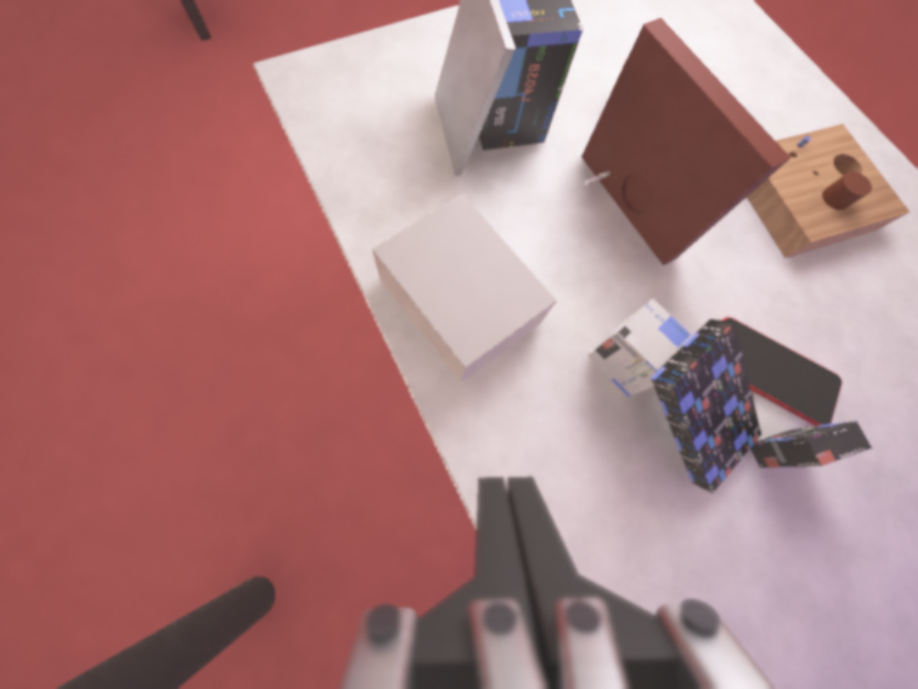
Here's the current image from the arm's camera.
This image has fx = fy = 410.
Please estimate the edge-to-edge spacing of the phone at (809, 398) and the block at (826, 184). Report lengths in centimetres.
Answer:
12 centimetres
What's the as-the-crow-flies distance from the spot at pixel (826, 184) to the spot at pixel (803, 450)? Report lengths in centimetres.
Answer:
37 centimetres
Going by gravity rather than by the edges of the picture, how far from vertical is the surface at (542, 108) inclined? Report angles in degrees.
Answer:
0°
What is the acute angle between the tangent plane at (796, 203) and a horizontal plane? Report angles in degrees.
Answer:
1°
